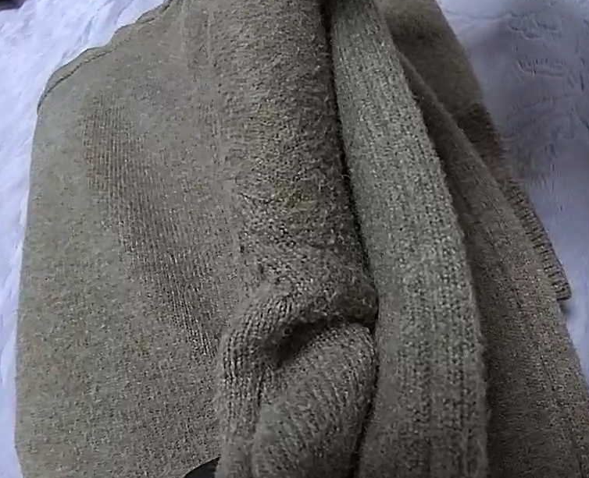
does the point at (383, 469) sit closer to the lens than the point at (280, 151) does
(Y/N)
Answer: Y.
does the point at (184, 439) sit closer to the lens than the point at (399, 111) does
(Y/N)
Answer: N.
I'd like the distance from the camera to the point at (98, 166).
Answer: It's 20 centimetres away.
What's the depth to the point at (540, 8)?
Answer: That's 18 centimetres.
